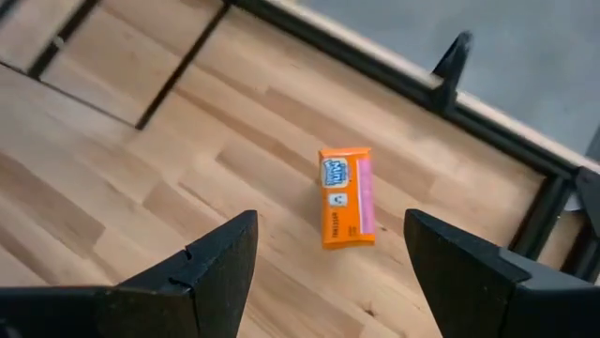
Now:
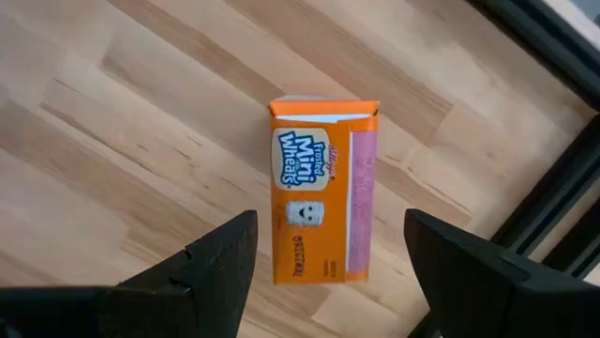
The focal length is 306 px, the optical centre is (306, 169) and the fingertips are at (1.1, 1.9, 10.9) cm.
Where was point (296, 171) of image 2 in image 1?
[332, 178]
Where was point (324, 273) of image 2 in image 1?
[349, 234]
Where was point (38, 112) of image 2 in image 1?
[175, 187]
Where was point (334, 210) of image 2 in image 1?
[352, 197]
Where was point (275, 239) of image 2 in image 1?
[322, 217]
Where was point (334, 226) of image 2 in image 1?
[353, 206]
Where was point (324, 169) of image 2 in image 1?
[346, 176]
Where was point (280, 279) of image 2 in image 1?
[325, 239]
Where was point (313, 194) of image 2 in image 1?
[341, 189]
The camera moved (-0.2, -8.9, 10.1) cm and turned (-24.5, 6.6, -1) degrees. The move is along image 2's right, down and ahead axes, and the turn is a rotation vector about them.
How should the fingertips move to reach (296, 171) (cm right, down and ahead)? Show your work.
Same point in image 1: (332, 178)
Lens distortion: small
Corrected for the turn = (332, 178) rotated by (24.5, -6.6, 1) degrees = (298, 41)
Disparity in y = 41 - 171 = -130 px
Pixels from centre = 41 - 169 = -128 px
Depth = (focal length * move down - pixels from centre * move ahead) / disparity = (306 * (-8.9) - (-128) * 10.1) / (-130) = (-2723.4 - (-1292.8)) / (-130) = -1430.6 / (-130) = 11.0 cm
Right of the camera = (x - centre x) * depth / focal length = (296 - 306) * 11.0 / 306 = -0.4 cm
Down from the camera = (y - centre y) * depth / focal length = (171 - 169) * 11.0 / 306 = 0.1 cm
From the fingertips = (right, down, depth) - fingertips = (-0.4, 0.1, 11.0) - (1.1, 1.9, 10.9) = (-1.5, -1.8, 0.1) cm
Between the fingers? maybe
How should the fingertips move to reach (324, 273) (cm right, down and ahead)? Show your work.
Same point in image 1: (349, 234)
Lens distortion: small
Corrected for the turn = (349, 234) rotated by (24.5, -6.6, 1) degrees = (313, 101)
Disparity in y = 101 - 273 = -172 px
Pixels from centre = 101 - 169 = -68 px
Depth = (focal length * move down - pixels from centre * move ahead) / disparity = (306 * (-8.9) - (-68) * 10.1) / (-172) = (-2723.4 - (-686.8)) / (-172) = -2036.6 / (-172) = 11.8 cm
Right of the camera = (x - centre x) * depth / focal length = (324 - 306) * 11.8 / 306 = 0.7 cm
Down from the camera = (y - centre y) * depth / focal length = (273 - 169) * 11.8 / 306 = 4.0 cm
From the fingertips = (right, down, depth) - fingertips = (0.7, 4.0, 11.8) - (1.1, 1.9, 10.9) = (-0.4, 2.1, 0.9) cm
Between the fingers? no
